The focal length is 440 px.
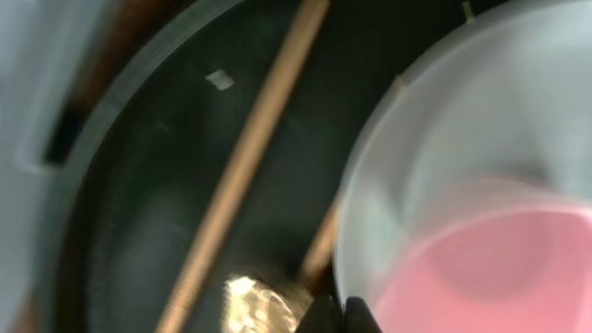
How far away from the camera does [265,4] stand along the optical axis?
177mm

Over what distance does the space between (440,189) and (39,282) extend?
0.188m

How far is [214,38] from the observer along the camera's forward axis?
18.5 cm

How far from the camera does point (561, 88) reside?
0.510 ft

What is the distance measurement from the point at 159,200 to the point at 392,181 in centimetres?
10.8

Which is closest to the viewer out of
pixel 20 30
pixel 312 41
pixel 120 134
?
pixel 20 30

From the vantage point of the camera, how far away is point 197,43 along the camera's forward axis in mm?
185

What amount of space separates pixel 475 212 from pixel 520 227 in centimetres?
1.8

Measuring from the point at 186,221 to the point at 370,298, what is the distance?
91 millimetres

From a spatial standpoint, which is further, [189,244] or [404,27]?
[189,244]

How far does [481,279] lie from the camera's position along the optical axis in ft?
0.553

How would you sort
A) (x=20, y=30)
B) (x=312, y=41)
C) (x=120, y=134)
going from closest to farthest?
(x=20, y=30), (x=312, y=41), (x=120, y=134)

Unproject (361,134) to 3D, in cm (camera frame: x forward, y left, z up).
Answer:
(17.9, -2.7, 1.3)

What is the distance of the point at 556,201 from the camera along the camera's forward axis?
0.159 meters

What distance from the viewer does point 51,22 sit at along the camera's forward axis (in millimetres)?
156

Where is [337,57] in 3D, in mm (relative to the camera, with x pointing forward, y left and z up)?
(178, -17, 45)

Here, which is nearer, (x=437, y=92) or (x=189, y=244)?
(x=437, y=92)

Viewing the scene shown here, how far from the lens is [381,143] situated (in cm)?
17.3

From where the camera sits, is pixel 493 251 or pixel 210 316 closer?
pixel 493 251

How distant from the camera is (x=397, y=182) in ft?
0.577

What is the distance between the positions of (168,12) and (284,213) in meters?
0.102

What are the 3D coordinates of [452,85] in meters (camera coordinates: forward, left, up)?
(0.164, -0.061, 0.031)

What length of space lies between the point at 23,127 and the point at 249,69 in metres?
0.088
